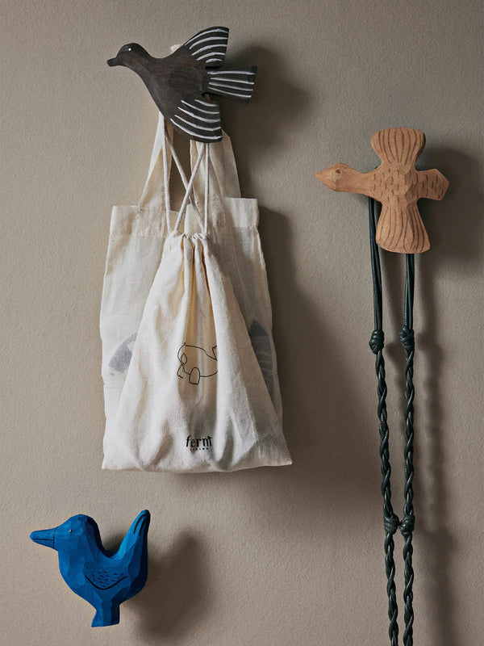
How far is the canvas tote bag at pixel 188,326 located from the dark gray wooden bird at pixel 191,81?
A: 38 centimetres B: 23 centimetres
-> B
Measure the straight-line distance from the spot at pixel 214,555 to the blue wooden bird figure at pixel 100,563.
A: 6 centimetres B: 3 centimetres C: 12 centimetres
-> C
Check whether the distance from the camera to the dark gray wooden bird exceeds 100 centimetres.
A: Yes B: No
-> B
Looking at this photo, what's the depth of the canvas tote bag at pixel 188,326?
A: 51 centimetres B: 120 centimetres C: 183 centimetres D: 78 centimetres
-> D
